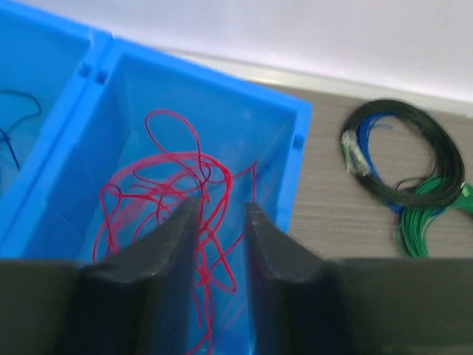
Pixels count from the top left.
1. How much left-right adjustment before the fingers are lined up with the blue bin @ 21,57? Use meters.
left by 0.158 meters
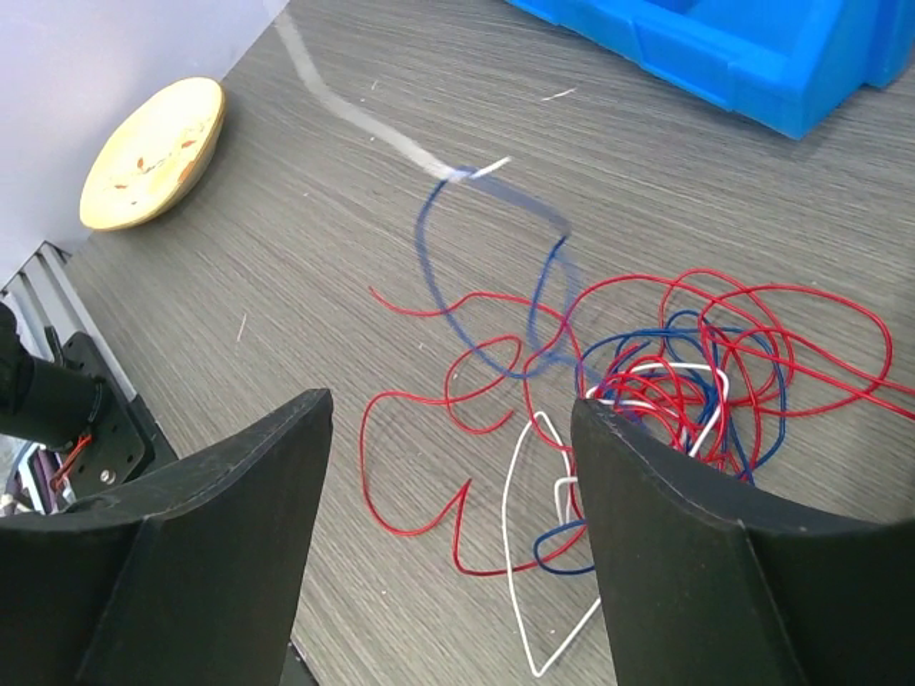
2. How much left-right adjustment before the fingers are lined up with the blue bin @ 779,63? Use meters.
right by 0.150 meters
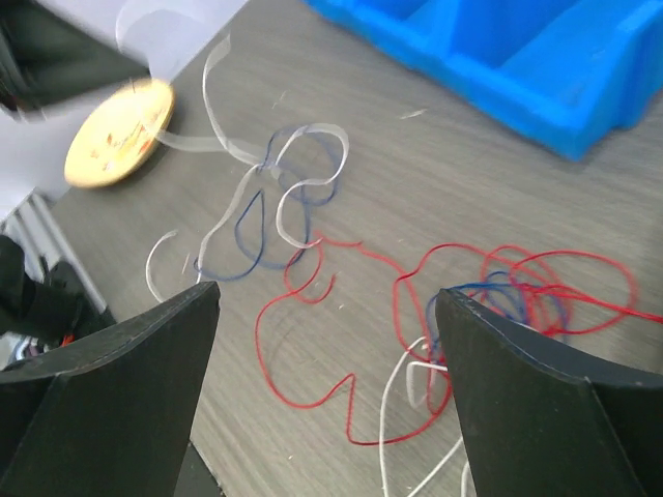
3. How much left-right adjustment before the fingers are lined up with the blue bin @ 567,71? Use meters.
right by 0.214 meters
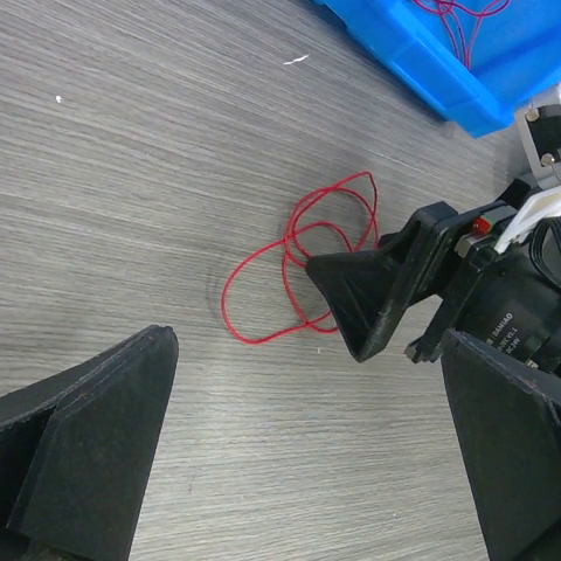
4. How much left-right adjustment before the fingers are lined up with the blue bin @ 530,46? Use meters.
right by 0.176 meters
